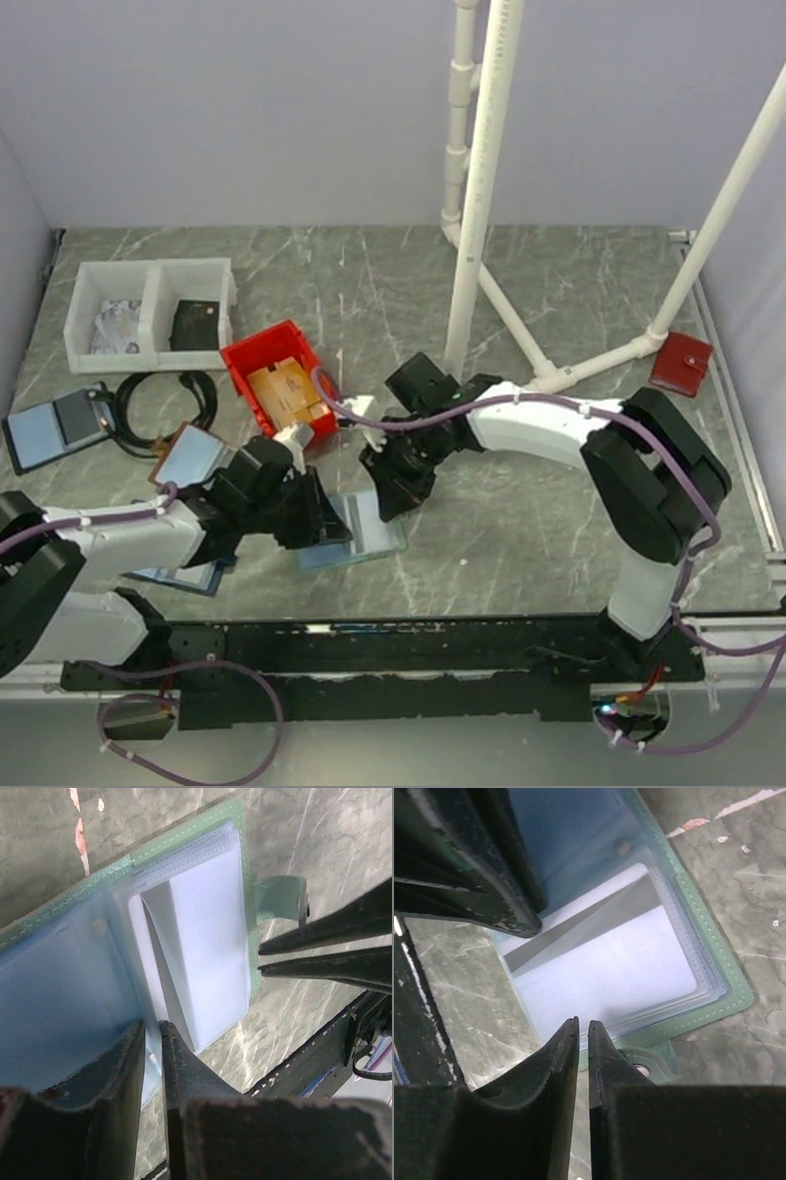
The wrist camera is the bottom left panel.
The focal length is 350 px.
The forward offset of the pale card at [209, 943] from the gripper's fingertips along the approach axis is 26 mm.
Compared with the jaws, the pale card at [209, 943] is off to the right.
